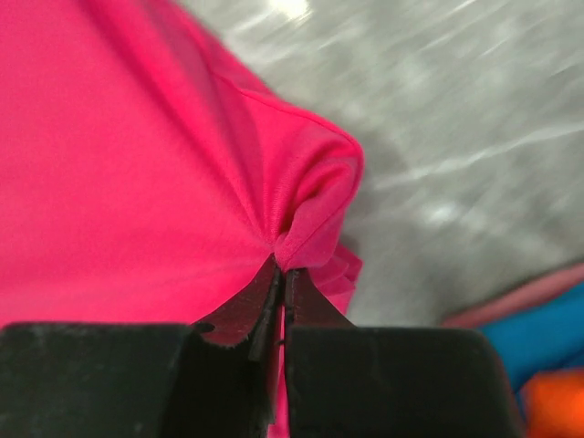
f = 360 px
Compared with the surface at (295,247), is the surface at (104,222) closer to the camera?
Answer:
no
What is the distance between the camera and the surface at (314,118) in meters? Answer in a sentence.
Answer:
Looking through the camera, the surface at (314,118) is about 0.18 m away.
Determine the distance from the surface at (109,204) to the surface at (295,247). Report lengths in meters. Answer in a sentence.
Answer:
Measured point to point, the surface at (109,204) and the surface at (295,247) are 0.13 m apart.
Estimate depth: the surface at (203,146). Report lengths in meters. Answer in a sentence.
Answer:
The image puts the surface at (203,146) at a depth of 0.19 m.
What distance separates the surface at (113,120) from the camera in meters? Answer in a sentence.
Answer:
The distance from the camera to the surface at (113,120) is 0.19 m.
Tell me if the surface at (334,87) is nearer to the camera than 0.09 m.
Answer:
no
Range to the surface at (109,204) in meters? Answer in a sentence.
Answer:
Along the camera's viewing axis, the surface at (109,204) is 0.21 m out.
